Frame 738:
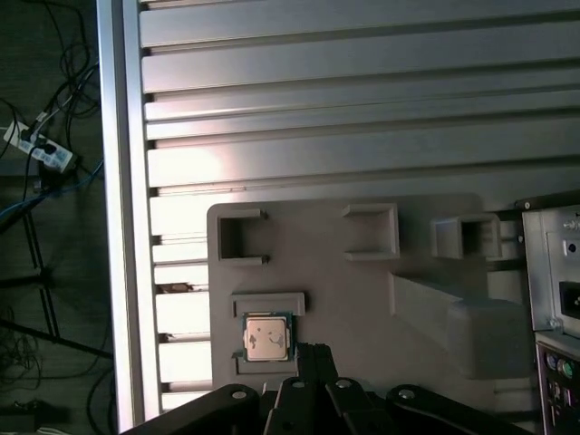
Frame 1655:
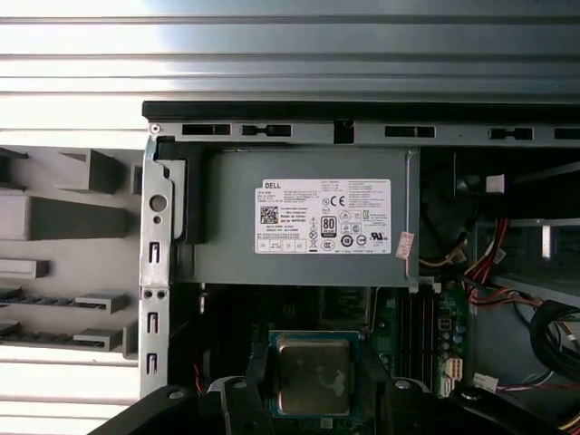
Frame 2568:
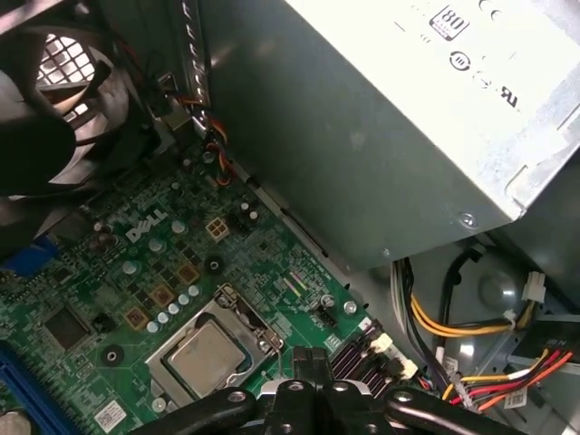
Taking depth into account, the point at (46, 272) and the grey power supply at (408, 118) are 21.2 centimeters apart.
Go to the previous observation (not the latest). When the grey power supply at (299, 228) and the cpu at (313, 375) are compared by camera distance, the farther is the grey power supply.
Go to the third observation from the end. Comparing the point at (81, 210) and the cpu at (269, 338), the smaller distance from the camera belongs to the cpu at (269, 338).
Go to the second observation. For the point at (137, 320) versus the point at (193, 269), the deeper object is the point at (137, 320).
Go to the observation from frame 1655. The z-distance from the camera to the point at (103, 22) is 37.5 centimeters.
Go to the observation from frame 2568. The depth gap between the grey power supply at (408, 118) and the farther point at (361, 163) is 3.4 centimeters.
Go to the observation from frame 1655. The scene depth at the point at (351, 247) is 20.4 centimeters.
